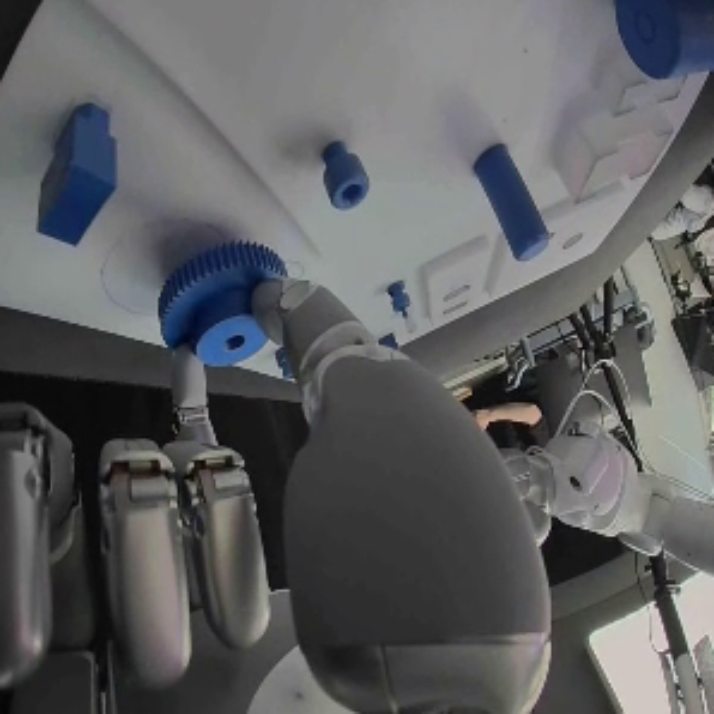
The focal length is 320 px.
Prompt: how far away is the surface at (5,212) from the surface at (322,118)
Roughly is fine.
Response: I get 10 cm.

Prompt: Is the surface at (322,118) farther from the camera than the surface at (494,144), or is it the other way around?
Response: I'd go with the surface at (494,144).

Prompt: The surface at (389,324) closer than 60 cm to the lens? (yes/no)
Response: yes

